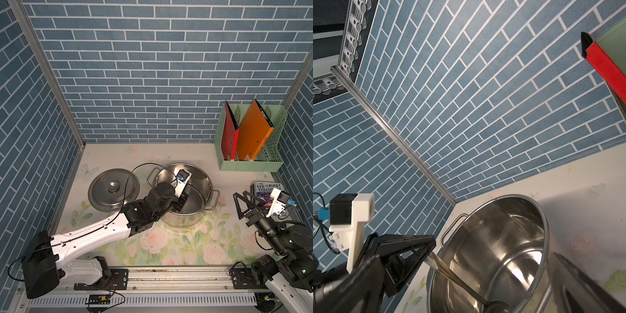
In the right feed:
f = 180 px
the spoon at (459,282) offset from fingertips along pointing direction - 139 mm.
